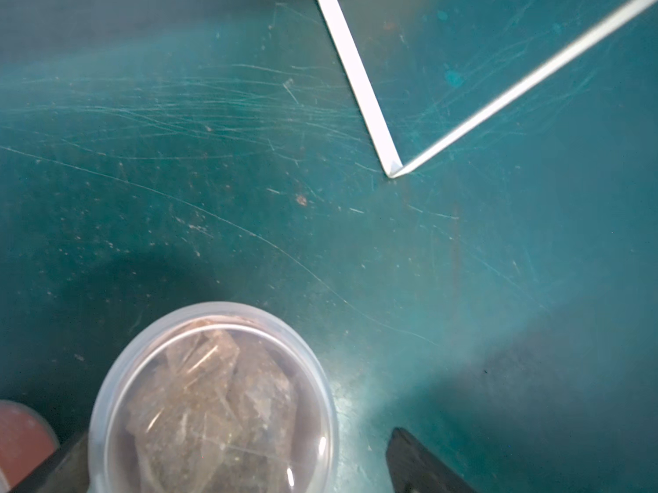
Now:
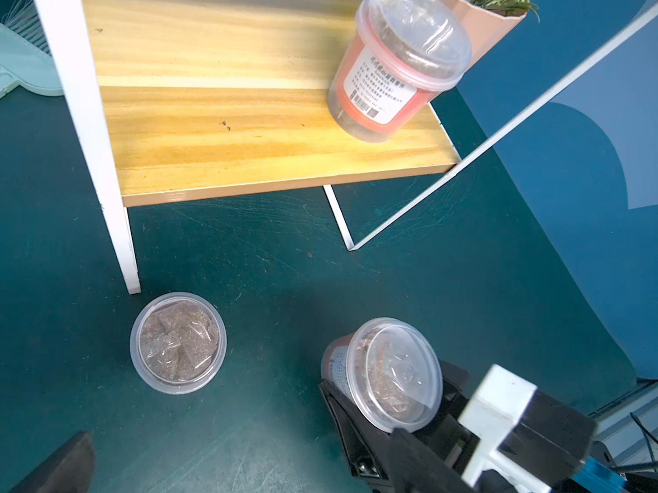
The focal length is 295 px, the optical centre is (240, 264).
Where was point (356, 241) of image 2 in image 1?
[406, 155]
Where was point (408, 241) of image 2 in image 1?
[518, 138]
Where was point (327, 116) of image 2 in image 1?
out of view
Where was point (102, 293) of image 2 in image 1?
out of view
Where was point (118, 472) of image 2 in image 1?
out of view
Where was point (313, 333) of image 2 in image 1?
hidden
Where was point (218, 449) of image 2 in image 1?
out of view
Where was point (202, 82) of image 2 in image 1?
out of view
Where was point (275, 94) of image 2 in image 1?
out of view
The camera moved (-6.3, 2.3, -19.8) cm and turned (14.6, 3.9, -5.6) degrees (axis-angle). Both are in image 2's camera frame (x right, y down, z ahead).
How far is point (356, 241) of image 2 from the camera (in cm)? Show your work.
Match in image 1: (406, 155)
Lens distortion: small
Without the rotation = (406, 155) rotated by (-14.6, -3.9, 5.6) degrees = (378, 251)
Shift in x = 378 - 356 = 22 px
Pixels from centre = 378 - 240 = 138 px
Depth = (focal length * move right - pixels from centre * move ahead) / shift = (295 * (-6.3) - 138 * (-19.8)) / 22 = (-1858.5 - (-2732.4)) / 22 = 873.9 / 22 = 39.7 cm
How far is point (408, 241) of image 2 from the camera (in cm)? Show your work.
Match in image 1: (518, 138)
Lens distortion: small, but non-square pixels can throw off triangulation
Estimated depth ~ 41.9 cm
